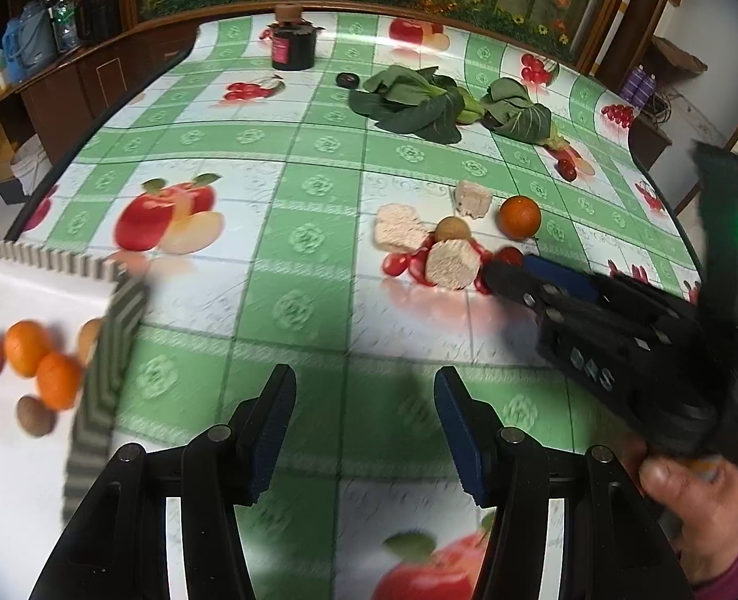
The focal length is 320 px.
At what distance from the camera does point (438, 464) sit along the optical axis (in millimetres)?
137

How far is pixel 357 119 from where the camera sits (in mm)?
268

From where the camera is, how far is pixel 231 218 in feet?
0.622

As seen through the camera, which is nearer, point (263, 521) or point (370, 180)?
point (263, 521)

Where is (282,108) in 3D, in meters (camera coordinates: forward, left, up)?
(0.264, 0.083, 0.186)

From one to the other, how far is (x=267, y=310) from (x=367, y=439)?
0.083 metres

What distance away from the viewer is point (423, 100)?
0.858 feet

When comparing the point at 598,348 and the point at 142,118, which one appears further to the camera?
the point at 142,118

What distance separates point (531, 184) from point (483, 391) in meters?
0.210

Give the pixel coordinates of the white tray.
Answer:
(20, 285)

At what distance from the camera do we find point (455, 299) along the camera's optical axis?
184 millimetres

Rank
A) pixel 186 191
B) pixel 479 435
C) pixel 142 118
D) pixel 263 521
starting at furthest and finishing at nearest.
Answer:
pixel 142 118 → pixel 186 191 → pixel 263 521 → pixel 479 435

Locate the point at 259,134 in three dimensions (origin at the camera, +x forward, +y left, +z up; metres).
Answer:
(0.237, 0.093, 0.142)

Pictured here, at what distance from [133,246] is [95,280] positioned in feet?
0.154

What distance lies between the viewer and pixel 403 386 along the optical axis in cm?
15.5

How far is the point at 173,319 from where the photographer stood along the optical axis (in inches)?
5.96

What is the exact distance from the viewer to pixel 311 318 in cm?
16.5

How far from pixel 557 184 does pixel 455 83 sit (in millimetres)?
154
